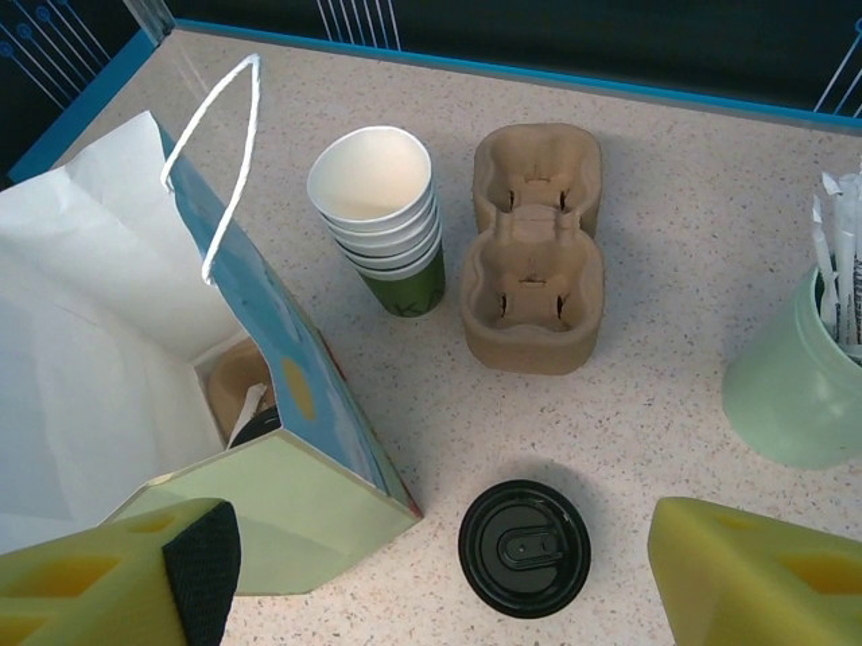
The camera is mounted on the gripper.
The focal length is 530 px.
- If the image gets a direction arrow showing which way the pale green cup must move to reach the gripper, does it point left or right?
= left
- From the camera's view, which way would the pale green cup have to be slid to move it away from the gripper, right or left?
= right
